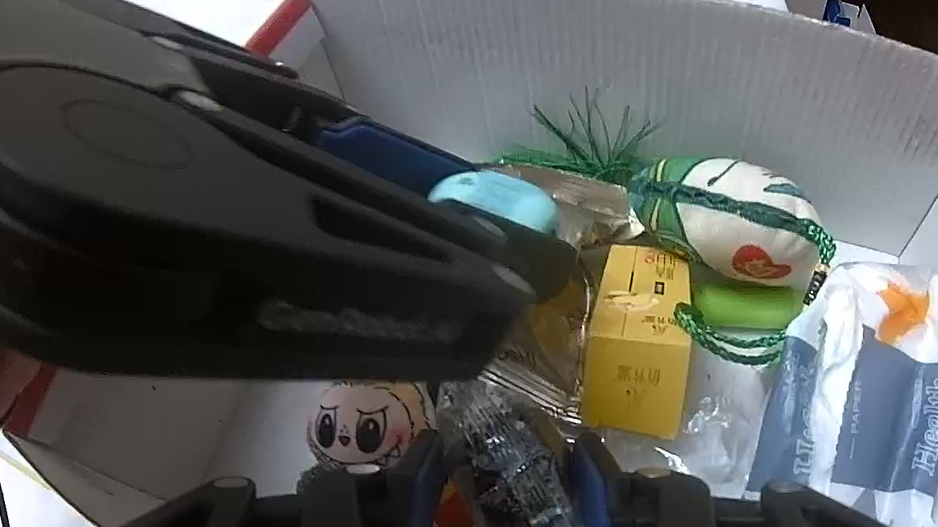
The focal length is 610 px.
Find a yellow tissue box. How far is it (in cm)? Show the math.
Pixel: (639, 353)
Endpoints: (588, 332), (690, 347)
Apparent size = √((690 − 588)² + (347 − 332)²) = 103 px
True size ≈ 3.0 cm
Distance = focal length × true size ÷ apparent size = 610 × 3.0 ÷ 103 = 17.8 cm
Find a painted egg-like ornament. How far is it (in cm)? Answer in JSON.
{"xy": [729, 215], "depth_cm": 19.0}
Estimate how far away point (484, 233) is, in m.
0.111
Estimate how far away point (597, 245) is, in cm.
22.6
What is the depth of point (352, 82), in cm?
26.0
